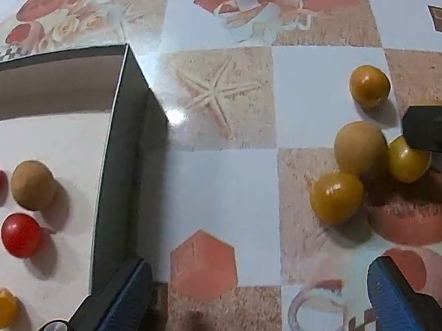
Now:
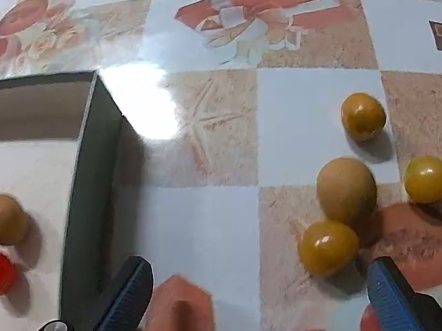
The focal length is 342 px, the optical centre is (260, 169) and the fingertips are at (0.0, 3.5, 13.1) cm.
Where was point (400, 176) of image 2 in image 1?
[405, 139]
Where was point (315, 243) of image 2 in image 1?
[330, 193]
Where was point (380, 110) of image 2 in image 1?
[385, 79]
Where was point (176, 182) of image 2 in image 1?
[199, 146]
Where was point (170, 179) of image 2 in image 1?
[194, 144]
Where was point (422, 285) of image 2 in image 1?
[429, 239]
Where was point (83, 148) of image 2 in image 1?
[115, 116]
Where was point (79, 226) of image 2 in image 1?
[110, 188]
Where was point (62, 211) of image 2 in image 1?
[95, 175]
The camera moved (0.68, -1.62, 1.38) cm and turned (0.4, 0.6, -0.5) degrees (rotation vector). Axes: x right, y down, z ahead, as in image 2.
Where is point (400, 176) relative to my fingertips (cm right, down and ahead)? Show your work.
Match in image 1: (405, 139)
Lens distortion: large, but it has little effect on this depth
With the camera's turn undone = (405, 139) rotated by (-0.4, -0.6, 0.5) degrees = (401, 143)
Parallax in y = 143 - 176 = -33 px
Pixels from centre = 143 - 169 = -26 px
Depth = (focal length × move down - pixels from centre × move ahead) / parallax = (342 × (-1.62) - (-26) × 1.38) / (-33) = (-554.04 - (-35.88)) / (-33) = -518.16 / (-33) = 15.7 cm
Right of the camera ≈ 6.8 cm
Down from the camera ≈ 0.3 cm
From the fingertips = (right, down, depth) - fingertips = (6.8, 0.3, 15.7) - (0.0, 3.5, 13.1) = (6.8, -3.2, 2.6) cm
Is that point where the fingertips would close? no
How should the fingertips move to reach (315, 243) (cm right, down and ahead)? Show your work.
Match in image 1: (330, 193)
Lens distortion: small
With the camera's turn undone = (330, 193) rotated by (-0.4, -0.6, 0.5) degrees = (326, 196)
Parallax in y = 196 - 243 = -47 px
Pixels from centre = 196 - 169 = 27 px
Depth = (focal length × move down - pixels from centre × move ahead) / parallax = (342 × (-1.62) - 27 × 1.38) / (-47) = (-554.04 - 37.26) / (-47) = -591.3 / (-47) = 12.6 cm
Right of the camera = (x - centre x) × depth / focal length = (315 - 260) × 12.6 / 342 = 2.0 cm
Down from the camera = (y - centre y) × depth / focal length = (243 - 169) × 12.6 / 342 = 2.7 cm
From the fingertips = (right, down, depth) - fingertips = (2.0, 2.7, 12.6) - (0.0, 3.5, 13.1) = (2.0, -0.8, -0.5) cm
Is that point where the fingertips would close? maybe
